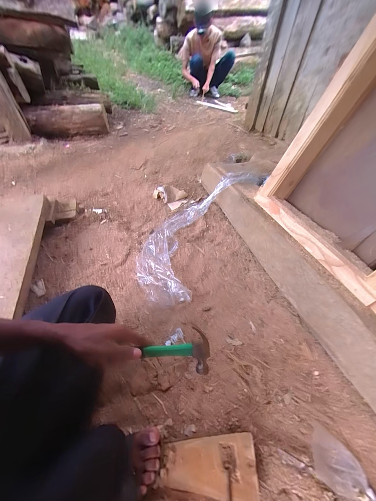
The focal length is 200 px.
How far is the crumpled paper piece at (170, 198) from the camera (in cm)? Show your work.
Edges: (158, 186), (183, 204)
Physical size: about 15.9 cm
Size in pixels = sqrt((183 - 158)^2 + (204 - 186)^2) = 31 px
Depth = focal length * physical size / size in pixels = 200 * 15.9 / 31 = 102.6 cm
